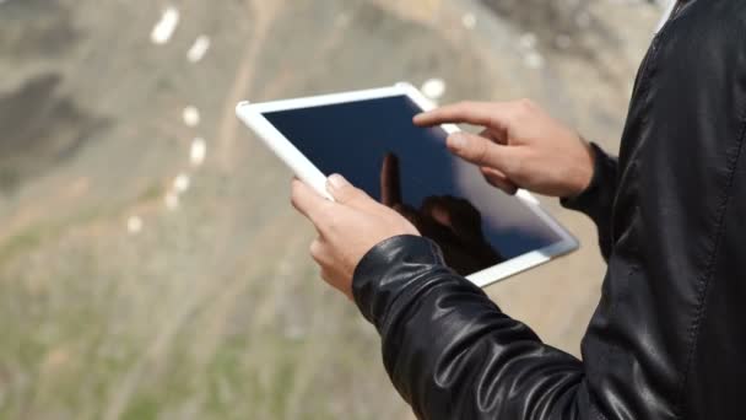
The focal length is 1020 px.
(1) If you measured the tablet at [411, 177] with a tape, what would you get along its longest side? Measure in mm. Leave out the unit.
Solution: 271
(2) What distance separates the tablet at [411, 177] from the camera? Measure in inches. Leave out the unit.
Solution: 31.2
